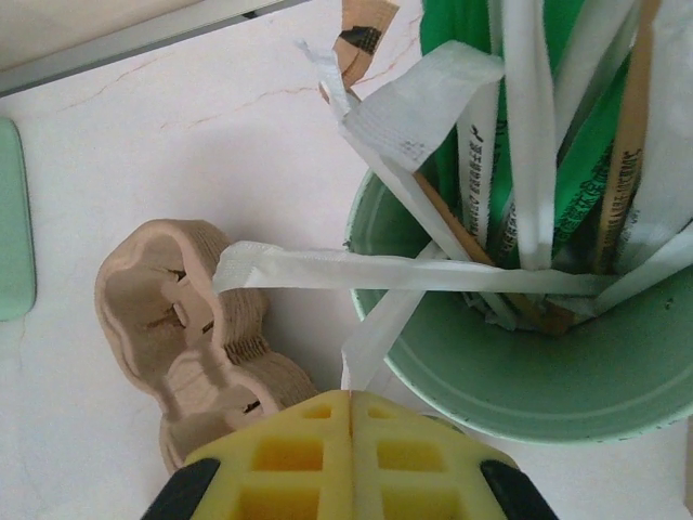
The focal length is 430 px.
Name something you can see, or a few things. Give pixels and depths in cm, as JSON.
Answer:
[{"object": "white paper-wrapped straw", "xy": [374, 326], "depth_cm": 11.3}]

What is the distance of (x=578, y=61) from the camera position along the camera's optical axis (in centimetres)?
7.4

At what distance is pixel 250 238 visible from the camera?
33.6cm

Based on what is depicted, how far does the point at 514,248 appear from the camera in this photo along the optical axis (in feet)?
0.49

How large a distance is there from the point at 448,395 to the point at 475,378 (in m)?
0.02

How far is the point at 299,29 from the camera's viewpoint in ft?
1.02

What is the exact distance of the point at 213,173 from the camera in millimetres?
348

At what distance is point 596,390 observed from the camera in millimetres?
129

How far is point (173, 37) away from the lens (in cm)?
36.7

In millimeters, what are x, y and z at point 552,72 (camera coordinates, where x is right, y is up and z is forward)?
(39, 35, 79)

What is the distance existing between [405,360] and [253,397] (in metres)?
0.18

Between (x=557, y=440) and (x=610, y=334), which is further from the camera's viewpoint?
(x=610, y=334)

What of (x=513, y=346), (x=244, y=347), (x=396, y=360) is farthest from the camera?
(x=244, y=347)

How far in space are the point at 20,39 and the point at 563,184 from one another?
53.4 centimetres

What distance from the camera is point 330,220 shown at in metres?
0.31

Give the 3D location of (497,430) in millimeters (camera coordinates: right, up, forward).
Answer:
(43, -48, 119)

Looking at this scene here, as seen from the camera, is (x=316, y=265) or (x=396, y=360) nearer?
(x=316, y=265)

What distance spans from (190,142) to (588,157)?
32.1cm
